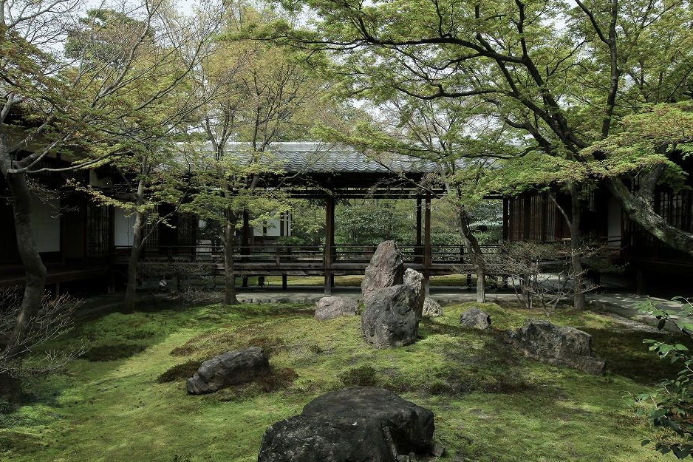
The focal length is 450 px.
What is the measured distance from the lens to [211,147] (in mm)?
17644

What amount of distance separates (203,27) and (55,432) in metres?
7.06

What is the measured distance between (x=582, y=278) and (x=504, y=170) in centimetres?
733

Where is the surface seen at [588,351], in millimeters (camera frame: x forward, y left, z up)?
(8314, -4382, -2184)

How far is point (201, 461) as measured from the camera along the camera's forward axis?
4964 millimetres

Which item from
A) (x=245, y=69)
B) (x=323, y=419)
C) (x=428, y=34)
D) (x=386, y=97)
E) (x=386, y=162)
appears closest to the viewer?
(x=323, y=419)

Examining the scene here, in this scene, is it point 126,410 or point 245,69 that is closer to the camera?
point 126,410

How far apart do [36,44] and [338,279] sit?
1737 cm

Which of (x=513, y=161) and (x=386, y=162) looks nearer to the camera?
(x=513, y=161)

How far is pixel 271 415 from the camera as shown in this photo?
6.14 m

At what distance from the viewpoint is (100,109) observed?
19.9 feet

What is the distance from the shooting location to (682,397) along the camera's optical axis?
3.16m

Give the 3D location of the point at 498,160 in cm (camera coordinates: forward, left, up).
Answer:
(1435, -476, 220)

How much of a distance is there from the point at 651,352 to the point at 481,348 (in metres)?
3.47

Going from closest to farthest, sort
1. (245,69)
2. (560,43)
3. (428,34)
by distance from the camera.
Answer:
(428,34) < (560,43) < (245,69)

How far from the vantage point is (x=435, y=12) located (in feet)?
19.5

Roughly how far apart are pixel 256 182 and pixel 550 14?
9290mm

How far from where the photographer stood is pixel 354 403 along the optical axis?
4.90 metres

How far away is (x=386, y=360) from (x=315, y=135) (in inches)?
255

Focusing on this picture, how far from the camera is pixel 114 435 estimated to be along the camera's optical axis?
566 centimetres

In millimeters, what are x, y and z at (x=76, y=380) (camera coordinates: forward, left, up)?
(7784, 4729, -2612)

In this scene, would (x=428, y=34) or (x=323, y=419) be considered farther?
(x=428, y=34)

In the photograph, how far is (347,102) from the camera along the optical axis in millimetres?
9366
